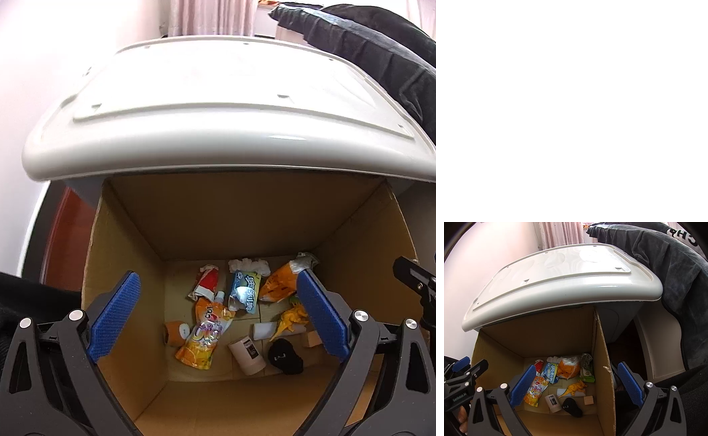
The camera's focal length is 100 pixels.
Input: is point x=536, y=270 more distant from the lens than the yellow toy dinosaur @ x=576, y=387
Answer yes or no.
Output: No
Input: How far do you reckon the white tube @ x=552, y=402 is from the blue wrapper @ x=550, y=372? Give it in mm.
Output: Roughly 128 millimetres in a straight line.
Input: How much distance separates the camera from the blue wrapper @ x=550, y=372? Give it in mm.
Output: Estimated at 381 millimetres.
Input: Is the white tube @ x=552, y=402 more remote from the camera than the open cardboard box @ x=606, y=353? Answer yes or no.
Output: Yes
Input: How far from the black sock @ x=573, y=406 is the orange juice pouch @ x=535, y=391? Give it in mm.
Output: About 170 millimetres, straight-line.
